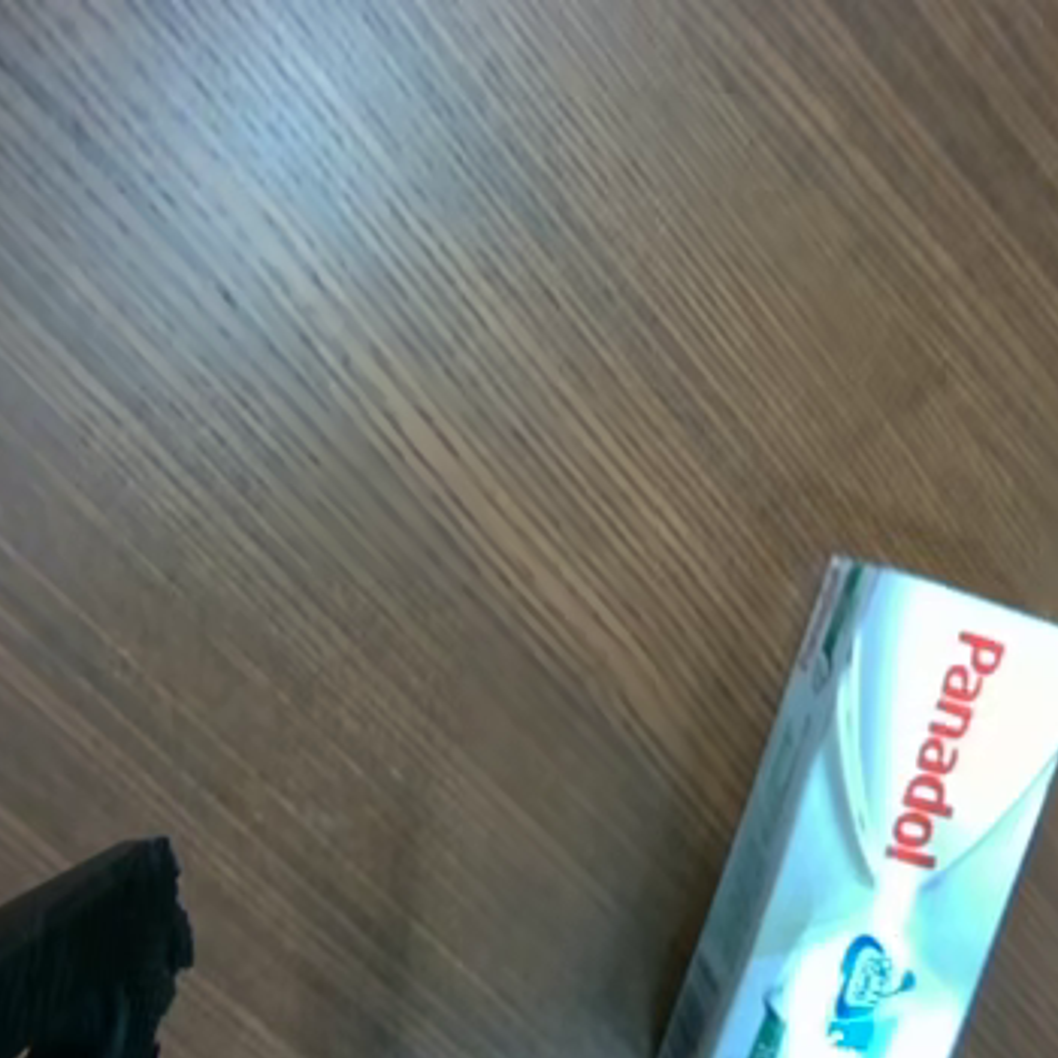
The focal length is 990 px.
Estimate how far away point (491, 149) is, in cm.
19.1
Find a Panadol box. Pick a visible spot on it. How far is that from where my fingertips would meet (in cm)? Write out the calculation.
Where the fingertips would meet: at (649, 894), depth ~ 9.5 cm
Panadol box: at (935, 690), depth ~ 19.0 cm
Forward = object depth - fingertip depth = 19.0 - 9.5 = 9.5 cm
Right of the fingertips ~ 5.4 cm
Down from the fingertips ~ -0.6 cm
Distance = sqrt(forward**2 + right**2 + down**2) = sqrt(9.5**2 + 5.4**2 + (-0.6)**2) = 10.9 cm
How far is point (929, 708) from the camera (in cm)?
19.0
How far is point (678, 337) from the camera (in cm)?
20.0
